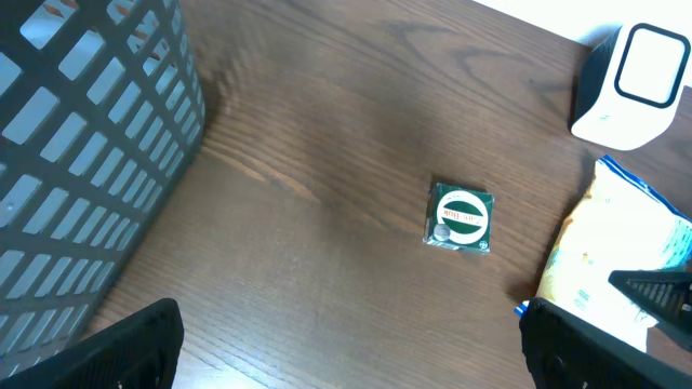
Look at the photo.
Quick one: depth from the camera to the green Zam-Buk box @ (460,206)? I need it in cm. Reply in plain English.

Depth: 36.6 centimeters.

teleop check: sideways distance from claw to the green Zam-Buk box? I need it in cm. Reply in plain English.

11.6 centimeters to the right.

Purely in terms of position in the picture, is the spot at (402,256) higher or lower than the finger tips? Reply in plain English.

In the picture, the spot at (402,256) appears higher than the finger tips.

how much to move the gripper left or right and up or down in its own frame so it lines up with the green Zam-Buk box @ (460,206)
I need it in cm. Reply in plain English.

Move the gripper 11.6 centimeters to the right and 10.0 centimeters down.

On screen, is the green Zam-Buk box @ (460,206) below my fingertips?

No.

